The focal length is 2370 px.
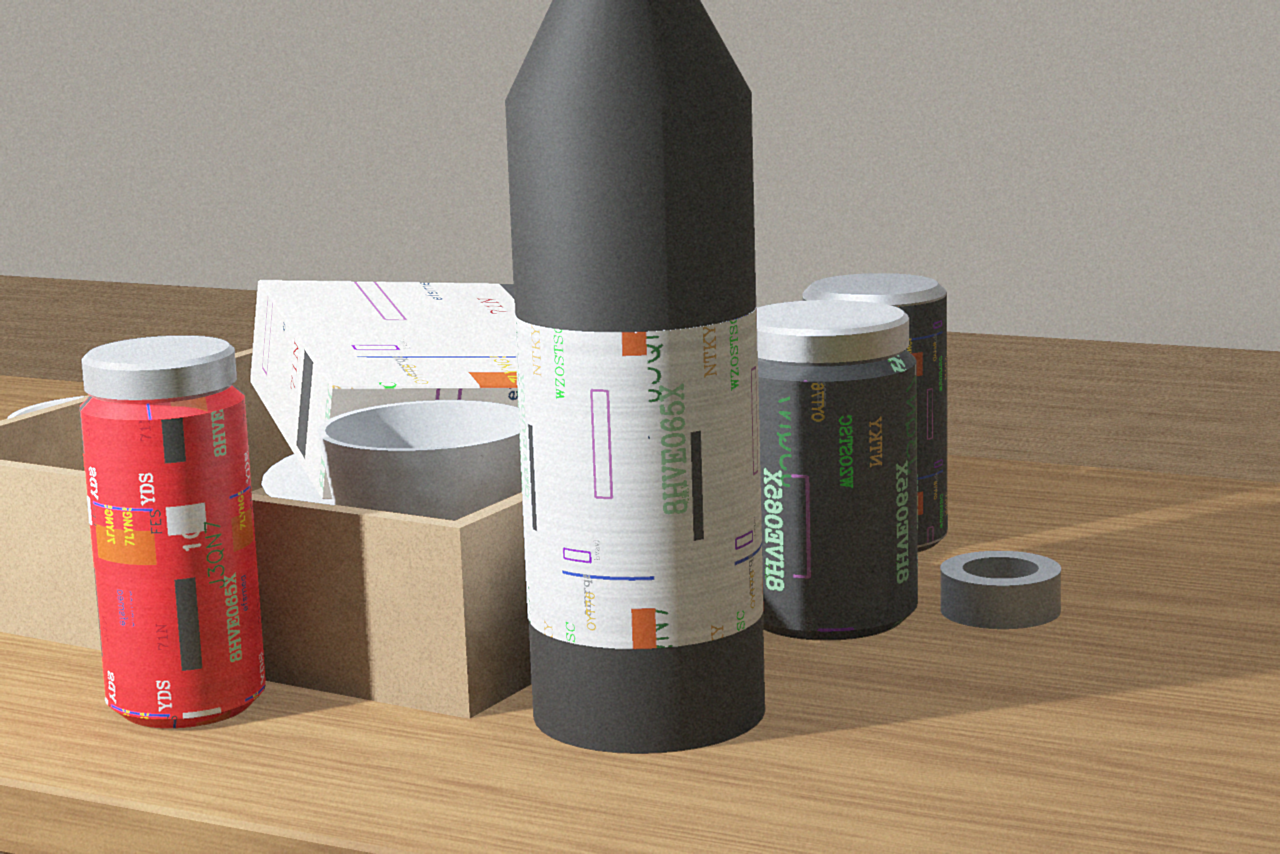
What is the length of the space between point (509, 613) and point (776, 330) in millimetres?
156

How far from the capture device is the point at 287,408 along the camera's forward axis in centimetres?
111.3

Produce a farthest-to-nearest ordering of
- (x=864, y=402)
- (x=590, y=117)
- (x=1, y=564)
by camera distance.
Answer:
(x=1, y=564) > (x=864, y=402) > (x=590, y=117)

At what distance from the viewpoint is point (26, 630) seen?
1011 millimetres

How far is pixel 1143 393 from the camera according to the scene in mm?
5065

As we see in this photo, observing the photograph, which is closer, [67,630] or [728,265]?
[728,265]

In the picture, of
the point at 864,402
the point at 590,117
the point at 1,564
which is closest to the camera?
the point at 590,117

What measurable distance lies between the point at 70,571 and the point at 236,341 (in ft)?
16.587

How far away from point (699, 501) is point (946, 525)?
11.47 inches

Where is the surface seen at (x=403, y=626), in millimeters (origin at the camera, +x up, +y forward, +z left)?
(-76, 903, 90)

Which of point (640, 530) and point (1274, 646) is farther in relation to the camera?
point (1274, 646)

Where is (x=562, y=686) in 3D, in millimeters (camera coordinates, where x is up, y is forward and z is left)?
(-95, 861, 28)

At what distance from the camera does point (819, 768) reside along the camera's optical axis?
83.5 cm

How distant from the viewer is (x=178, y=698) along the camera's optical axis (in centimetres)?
88.7

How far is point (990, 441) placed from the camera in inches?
184.82

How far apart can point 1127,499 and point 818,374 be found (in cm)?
28.8

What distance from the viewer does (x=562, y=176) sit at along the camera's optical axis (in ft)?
2.666

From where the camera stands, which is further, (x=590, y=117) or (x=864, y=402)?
(x=864, y=402)

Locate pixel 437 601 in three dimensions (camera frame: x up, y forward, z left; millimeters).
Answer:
(-66, 891, 76)

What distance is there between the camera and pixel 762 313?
979mm

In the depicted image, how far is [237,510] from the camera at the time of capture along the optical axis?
888 millimetres

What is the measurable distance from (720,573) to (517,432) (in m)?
0.142

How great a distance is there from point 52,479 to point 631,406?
0.953 ft
